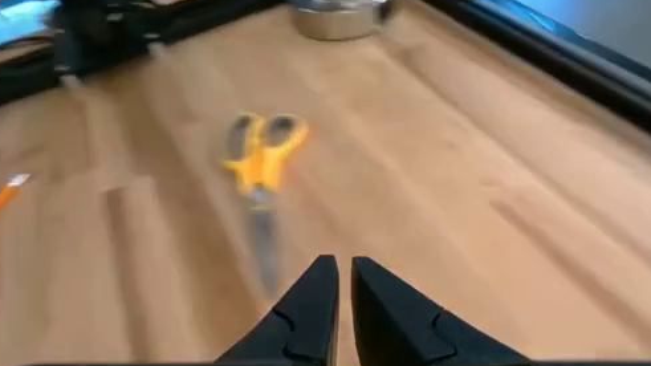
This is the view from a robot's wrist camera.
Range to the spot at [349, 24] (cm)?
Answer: Somewhere near 48.5 cm.
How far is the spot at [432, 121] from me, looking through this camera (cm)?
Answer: It's 38.6 cm away.
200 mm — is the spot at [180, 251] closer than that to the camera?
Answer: no
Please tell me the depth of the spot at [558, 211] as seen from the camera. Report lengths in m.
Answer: 0.306 m from the camera.
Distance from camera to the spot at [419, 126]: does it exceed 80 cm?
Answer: no
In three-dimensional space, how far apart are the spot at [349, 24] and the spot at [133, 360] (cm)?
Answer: Straight line: 39.1 cm.
